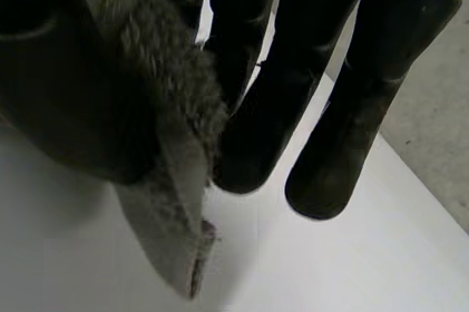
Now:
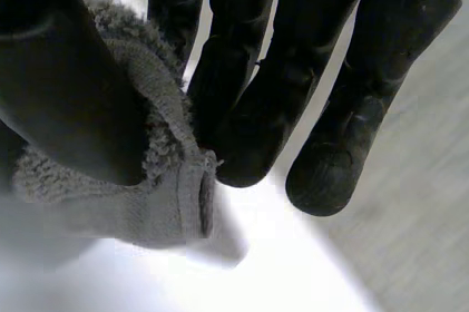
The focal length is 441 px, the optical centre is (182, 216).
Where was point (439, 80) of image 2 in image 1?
out of view
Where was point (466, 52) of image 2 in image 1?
out of view
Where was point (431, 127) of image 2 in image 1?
out of view
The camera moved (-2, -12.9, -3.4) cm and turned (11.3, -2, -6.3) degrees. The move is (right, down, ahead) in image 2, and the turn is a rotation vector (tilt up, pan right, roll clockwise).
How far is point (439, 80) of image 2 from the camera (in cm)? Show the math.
Match in image 1: out of view, so can't triangulate
Estimated depth ~ 52.3 cm
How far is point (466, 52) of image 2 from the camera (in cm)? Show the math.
Match in image 1: out of view, so can't triangulate
Estimated depth ~ 50.5 cm
